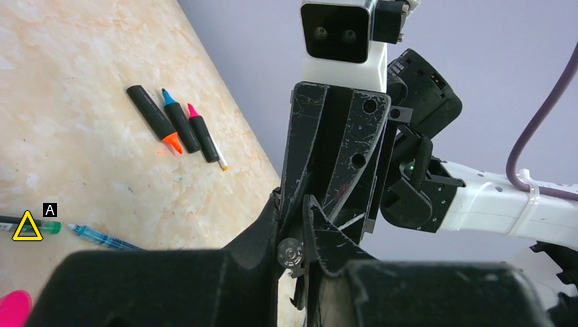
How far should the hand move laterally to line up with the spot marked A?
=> 18.4 cm to the left
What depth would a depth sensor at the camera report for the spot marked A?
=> ~20.1 cm
